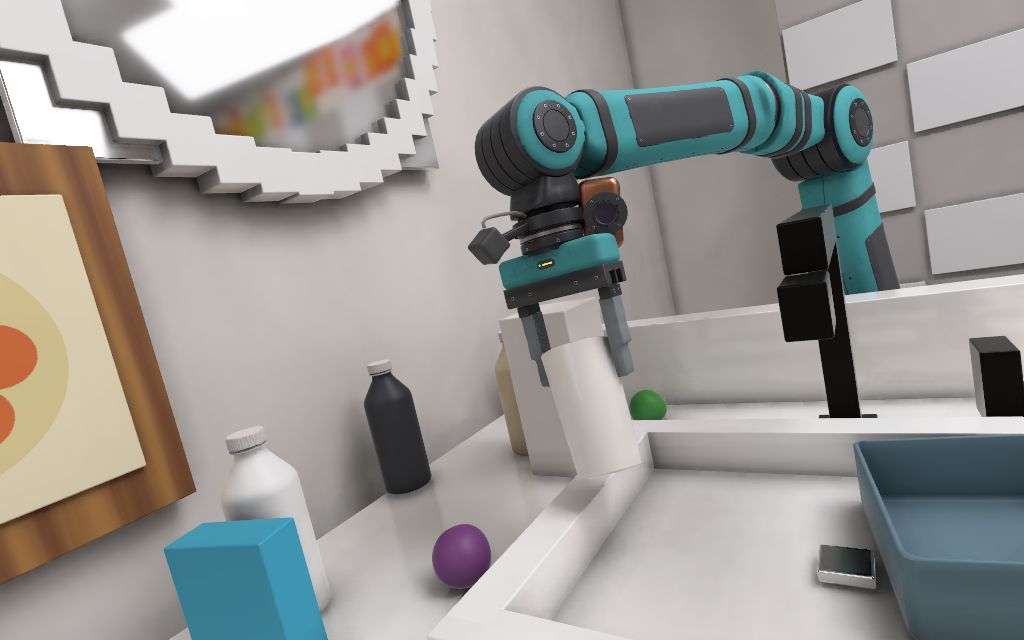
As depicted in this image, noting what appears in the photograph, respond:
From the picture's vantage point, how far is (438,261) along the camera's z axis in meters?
1.031

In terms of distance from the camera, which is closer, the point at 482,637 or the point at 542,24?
the point at 482,637

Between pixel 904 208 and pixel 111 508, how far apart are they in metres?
1.845

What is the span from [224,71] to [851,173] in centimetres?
87.4

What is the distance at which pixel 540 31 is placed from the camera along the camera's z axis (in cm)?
150.4

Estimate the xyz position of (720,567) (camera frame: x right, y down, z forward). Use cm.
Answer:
(17.2, 20.5, 44.1)

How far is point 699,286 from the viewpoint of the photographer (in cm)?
216.6

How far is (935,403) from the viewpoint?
68.3 centimetres

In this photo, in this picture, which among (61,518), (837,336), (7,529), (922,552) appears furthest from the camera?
(837,336)

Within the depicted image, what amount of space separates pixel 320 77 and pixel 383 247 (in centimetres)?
27.4

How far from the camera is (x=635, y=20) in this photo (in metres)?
2.076

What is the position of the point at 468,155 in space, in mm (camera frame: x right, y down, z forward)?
(-94, -355, 1152)

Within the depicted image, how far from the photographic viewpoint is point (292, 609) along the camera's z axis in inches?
16.55

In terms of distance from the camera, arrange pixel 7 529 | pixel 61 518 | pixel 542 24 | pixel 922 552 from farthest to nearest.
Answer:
1. pixel 542 24
2. pixel 61 518
3. pixel 7 529
4. pixel 922 552

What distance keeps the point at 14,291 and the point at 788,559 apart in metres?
0.707

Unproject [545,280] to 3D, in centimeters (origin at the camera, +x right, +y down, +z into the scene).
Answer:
(3.2, -3.7, 50.3)

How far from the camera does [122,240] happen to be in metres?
0.594

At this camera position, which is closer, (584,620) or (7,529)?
(584,620)

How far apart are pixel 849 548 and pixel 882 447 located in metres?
0.108

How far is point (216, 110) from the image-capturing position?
660 mm

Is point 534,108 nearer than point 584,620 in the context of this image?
No

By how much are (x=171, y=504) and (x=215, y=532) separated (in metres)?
0.218

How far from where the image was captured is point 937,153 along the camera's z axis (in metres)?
1.429
